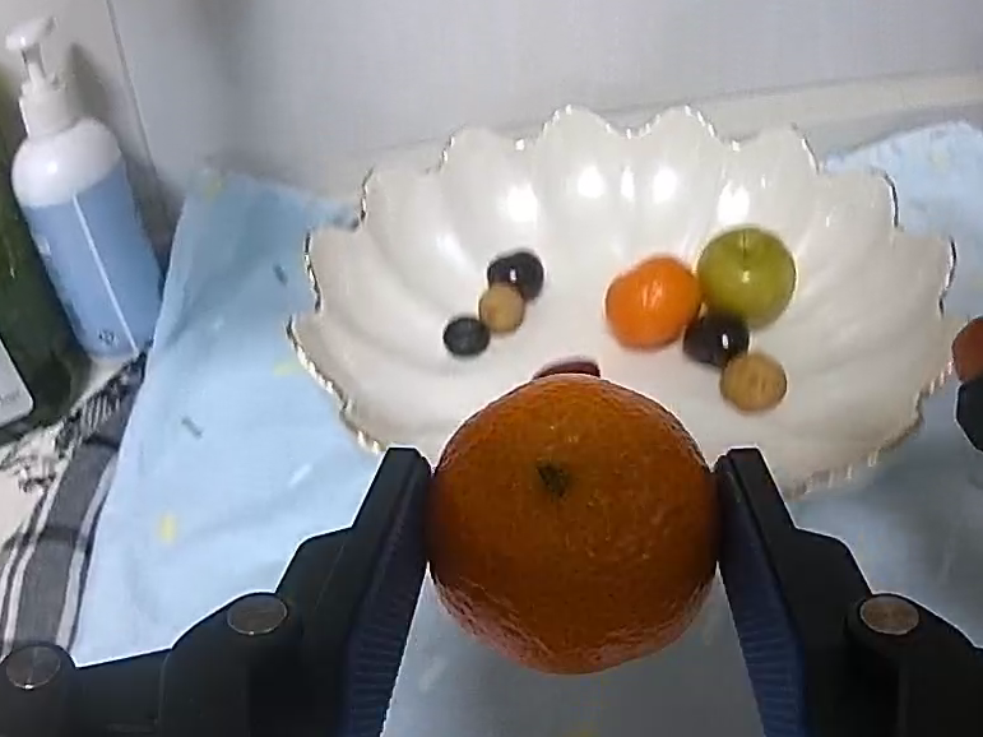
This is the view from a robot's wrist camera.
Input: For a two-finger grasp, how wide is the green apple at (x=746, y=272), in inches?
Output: 1.8 in
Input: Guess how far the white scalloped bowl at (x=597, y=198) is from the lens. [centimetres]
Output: About 43.3 cm.
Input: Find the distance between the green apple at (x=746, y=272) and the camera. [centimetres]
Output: 35.2 cm or so.
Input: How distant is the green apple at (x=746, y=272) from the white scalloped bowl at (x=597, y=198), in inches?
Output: I'd say 4.4 in.
